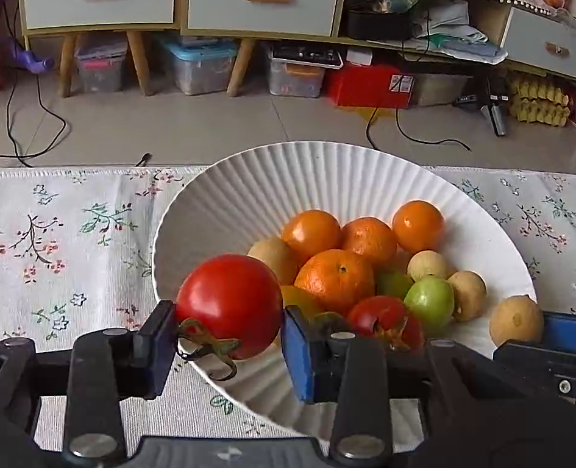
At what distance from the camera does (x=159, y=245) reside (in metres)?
0.217

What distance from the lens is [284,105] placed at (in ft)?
3.808

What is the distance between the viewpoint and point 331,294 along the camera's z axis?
21.8 cm

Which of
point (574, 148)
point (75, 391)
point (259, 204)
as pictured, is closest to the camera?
point (75, 391)

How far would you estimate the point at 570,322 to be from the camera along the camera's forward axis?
172 mm

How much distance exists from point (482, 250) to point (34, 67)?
1.079 m

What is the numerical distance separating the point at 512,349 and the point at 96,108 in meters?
1.081

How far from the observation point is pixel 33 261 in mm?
245

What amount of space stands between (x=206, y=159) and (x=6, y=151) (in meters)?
0.452

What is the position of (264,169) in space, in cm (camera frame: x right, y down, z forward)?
(-1.5, -4.1, 28.7)

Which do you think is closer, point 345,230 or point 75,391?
point 75,391

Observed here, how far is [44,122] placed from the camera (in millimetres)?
942

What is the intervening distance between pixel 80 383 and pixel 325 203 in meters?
0.230

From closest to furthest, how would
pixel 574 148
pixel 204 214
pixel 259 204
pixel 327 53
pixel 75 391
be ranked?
pixel 75 391 < pixel 204 214 < pixel 259 204 < pixel 327 53 < pixel 574 148

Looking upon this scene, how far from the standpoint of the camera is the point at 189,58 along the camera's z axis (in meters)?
1.058

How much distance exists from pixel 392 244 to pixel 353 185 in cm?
6.3

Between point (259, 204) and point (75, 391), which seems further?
point (259, 204)

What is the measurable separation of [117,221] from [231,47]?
3.089ft

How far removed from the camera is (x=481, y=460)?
2.24 inches

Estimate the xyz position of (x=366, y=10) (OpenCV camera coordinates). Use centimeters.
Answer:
(20.9, -55.3, 102.9)

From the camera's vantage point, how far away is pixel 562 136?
138.7cm

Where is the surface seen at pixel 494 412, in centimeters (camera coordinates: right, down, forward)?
(3.6, 3.1, 6.9)

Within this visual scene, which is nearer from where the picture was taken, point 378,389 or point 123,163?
point 378,389
